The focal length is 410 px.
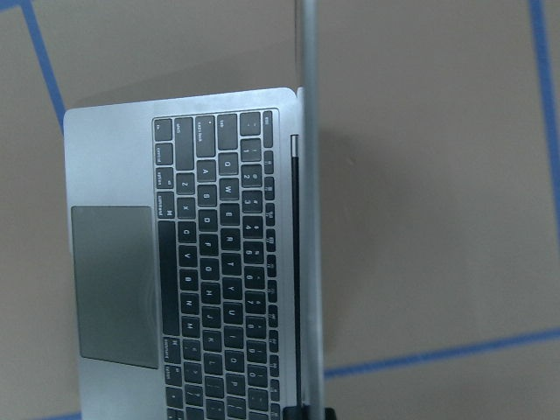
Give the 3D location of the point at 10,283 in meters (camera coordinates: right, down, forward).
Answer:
(-0.269, 0.071, 0.403)

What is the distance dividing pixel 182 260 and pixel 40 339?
237mm

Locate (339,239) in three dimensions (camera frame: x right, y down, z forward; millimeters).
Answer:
(53, 25, 363)

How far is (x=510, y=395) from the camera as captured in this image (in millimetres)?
374

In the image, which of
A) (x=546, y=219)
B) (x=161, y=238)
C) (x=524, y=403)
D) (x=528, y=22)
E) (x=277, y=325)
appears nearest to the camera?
(x=277, y=325)

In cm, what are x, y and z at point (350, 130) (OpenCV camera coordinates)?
(6.0, -6.8, 34.4)

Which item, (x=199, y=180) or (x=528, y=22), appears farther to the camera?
(x=528, y=22)

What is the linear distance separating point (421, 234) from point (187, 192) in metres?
0.204

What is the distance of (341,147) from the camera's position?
1.139ft

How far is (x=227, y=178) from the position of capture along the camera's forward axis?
273mm

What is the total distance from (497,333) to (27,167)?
45.6 cm

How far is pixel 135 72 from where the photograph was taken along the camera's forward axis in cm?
35.2

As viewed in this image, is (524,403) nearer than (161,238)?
No

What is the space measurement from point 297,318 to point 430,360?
0.185m

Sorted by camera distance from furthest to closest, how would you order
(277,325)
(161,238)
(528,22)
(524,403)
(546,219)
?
(524,403)
(546,219)
(528,22)
(161,238)
(277,325)

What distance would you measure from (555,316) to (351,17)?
1.021 ft

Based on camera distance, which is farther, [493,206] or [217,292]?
[493,206]

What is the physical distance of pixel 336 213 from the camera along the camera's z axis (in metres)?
0.359

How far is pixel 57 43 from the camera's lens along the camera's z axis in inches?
13.86

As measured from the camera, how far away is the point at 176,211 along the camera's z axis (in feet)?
0.938

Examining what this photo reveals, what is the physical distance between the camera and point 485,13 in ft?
1.036

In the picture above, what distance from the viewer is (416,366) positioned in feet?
1.241

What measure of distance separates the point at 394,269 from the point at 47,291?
13.21 inches
